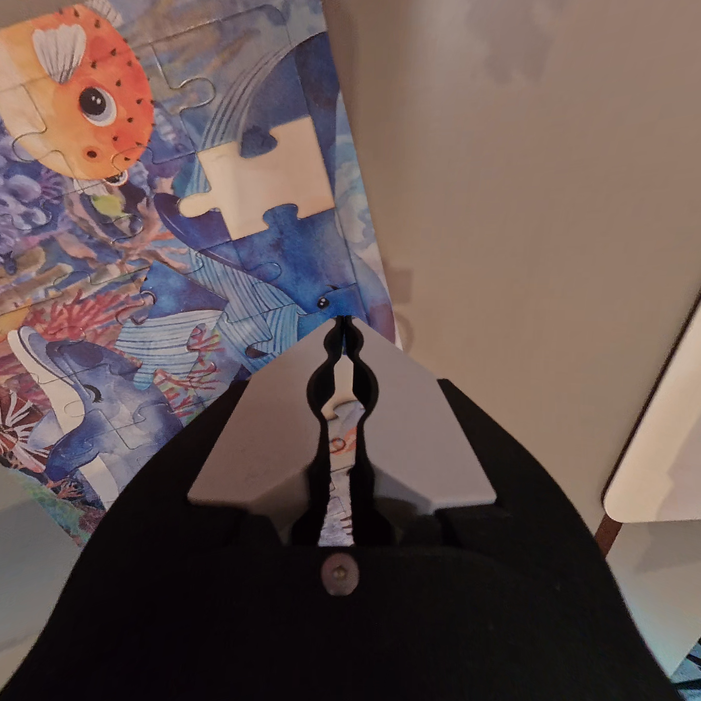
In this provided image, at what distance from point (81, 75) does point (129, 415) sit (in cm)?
14.2

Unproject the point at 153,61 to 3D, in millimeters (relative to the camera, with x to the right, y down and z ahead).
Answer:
(-71, -104, 115)

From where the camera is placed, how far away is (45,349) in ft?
0.48

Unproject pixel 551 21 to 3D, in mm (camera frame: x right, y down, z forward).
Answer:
(77, -127, 126)

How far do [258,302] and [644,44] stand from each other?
0.19m

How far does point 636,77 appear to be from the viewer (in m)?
0.14

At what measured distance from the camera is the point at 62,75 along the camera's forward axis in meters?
0.11

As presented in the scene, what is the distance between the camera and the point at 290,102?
12.5 centimetres

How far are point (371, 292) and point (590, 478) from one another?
0.676ft

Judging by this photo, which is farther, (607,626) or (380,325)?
(380,325)

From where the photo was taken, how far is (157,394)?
163 millimetres

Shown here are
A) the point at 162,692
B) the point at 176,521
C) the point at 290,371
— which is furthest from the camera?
the point at 290,371

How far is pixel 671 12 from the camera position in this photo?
5.13 inches

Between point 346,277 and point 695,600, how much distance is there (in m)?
0.44

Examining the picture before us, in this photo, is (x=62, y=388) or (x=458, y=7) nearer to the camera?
(x=458, y=7)

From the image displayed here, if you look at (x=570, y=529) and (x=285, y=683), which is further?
(x=570, y=529)

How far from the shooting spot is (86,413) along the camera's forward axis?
16.1 centimetres

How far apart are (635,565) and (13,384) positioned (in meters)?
0.44

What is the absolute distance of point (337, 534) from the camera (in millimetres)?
215

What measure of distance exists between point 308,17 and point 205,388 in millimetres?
159

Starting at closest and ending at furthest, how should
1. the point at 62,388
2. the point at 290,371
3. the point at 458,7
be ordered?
the point at 290,371 < the point at 458,7 < the point at 62,388

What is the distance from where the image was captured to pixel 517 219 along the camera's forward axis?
0.15 meters

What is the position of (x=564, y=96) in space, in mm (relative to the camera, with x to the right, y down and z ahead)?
(89, -106, 137)
